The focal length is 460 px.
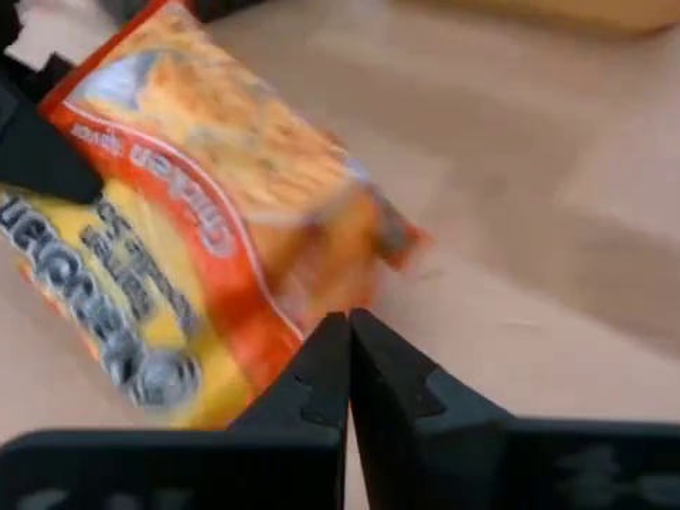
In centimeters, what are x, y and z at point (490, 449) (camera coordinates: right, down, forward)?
(1.3, 1.7, 4.2)

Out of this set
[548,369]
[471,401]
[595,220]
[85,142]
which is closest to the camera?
[471,401]

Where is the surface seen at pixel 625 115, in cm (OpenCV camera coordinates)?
(13.9, -6.9, 23.7)

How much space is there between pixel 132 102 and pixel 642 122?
23.1cm

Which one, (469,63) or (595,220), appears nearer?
(595,220)

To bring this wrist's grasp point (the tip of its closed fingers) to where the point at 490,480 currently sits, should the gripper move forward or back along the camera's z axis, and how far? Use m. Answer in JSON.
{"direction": "back", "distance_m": 0.067}

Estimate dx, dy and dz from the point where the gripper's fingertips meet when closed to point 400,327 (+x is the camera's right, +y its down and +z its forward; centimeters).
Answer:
(2.4, 1.3, 9.2)

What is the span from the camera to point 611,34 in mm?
261

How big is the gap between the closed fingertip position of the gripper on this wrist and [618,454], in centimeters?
7.6

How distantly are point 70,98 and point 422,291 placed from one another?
0.514ft

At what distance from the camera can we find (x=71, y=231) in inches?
5.58

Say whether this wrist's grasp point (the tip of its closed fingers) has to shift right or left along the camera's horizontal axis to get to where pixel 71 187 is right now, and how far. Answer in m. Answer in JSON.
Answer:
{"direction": "left", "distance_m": 0.087}

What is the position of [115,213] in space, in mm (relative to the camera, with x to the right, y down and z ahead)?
(-72, -13, 142)

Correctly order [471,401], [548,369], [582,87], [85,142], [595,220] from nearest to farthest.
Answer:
1. [471,401]
2. [85,142]
3. [548,369]
4. [595,220]
5. [582,87]

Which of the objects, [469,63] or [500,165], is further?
[469,63]

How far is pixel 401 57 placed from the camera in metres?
0.285

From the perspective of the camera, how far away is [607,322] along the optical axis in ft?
0.622

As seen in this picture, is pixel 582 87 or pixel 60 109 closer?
pixel 60 109

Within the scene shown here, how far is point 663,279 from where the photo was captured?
194mm

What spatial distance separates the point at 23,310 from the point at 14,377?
0.038m

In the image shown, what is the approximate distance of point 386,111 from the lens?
0.873ft

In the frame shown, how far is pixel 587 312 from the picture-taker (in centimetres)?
19.3

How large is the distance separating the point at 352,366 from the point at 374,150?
18.6 centimetres

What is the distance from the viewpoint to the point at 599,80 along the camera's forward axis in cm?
25.0

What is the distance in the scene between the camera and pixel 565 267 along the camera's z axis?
0.668 feet

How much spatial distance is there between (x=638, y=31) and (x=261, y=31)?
0.227m

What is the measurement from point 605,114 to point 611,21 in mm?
54
